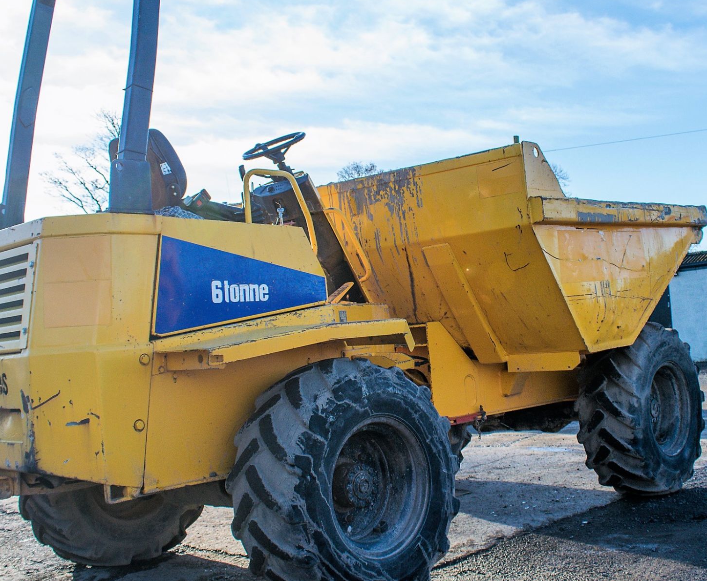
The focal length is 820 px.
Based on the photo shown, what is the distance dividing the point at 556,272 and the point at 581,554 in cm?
163

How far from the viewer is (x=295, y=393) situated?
3608 mm

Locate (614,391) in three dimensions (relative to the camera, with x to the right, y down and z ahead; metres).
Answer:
(1.89, 0.73, 5.92)

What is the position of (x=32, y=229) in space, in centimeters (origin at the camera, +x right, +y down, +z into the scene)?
(-138, -26, 352)

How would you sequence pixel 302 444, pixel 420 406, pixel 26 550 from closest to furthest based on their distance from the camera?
pixel 302 444, pixel 420 406, pixel 26 550

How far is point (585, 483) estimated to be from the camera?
21.8 feet

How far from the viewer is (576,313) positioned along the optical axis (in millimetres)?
5238

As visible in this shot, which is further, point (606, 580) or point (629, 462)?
point (629, 462)

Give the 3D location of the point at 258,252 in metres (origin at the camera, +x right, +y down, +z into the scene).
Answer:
(-0.45, -0.18, 3.89)

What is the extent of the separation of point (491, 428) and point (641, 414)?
1161 millimetres

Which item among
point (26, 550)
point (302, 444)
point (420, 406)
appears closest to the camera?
point (302, 444)

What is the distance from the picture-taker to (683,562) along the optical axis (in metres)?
4.35

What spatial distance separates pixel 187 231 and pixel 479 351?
261cm

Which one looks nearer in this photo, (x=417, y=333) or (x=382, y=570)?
(x=382, y=570)

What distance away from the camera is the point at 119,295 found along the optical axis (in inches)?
132

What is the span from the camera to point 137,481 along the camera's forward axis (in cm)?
336

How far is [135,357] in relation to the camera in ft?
10.9

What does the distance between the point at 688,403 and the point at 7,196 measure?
17.4 ft

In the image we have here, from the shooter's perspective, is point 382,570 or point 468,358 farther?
point 468,358

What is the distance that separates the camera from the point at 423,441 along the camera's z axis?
409 cm

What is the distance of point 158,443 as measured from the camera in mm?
3430

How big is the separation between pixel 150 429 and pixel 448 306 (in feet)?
8.35

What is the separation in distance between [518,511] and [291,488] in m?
2.77
